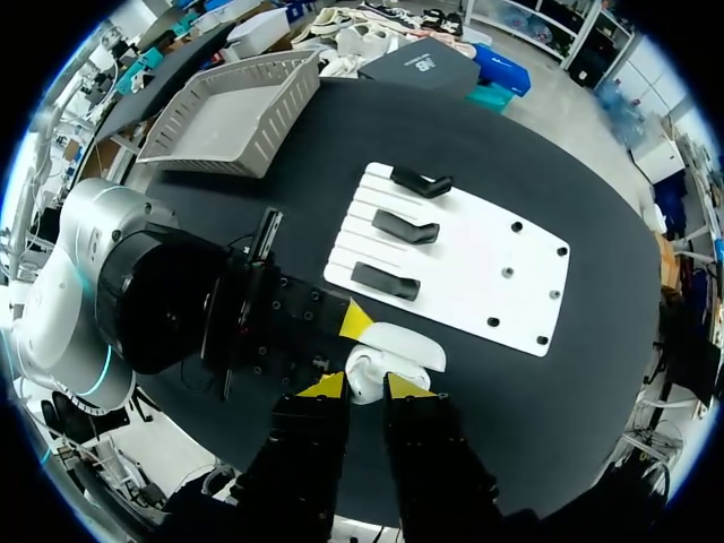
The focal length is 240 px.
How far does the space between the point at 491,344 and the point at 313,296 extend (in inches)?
8.87

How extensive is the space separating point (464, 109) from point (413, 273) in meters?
0.285

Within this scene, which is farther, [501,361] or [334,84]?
[334,84]

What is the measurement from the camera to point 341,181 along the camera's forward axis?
0.935ft

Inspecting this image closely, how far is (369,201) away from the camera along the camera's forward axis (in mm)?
269

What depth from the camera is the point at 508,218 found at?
0.251m

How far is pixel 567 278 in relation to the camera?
24.5 cm

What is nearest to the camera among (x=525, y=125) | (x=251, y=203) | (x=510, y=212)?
(x=510, y=212)

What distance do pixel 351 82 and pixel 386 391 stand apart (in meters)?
0.449

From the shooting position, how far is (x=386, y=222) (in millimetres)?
240

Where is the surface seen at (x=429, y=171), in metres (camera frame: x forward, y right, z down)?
(0.275, 0.080, -0.145)

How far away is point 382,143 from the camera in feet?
0.934

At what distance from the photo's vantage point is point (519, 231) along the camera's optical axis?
24.9cm

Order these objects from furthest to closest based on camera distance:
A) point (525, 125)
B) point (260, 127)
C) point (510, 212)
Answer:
point (525, 125)
point (510, 212)
point (260, 127)

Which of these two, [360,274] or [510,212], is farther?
[510,212]

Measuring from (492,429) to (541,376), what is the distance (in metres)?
0.096

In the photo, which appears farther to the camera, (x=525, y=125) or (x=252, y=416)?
(x=525, y=125)

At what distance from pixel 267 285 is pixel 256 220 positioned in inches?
8.12

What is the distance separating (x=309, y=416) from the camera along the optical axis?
94 mm

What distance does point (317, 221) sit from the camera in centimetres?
28.3

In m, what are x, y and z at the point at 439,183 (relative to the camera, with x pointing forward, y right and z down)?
(0.233, 0.078, -0.108)

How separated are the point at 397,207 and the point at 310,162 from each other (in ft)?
0.462

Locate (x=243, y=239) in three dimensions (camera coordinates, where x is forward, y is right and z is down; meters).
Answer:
(0.291, -0.168, -0.061)
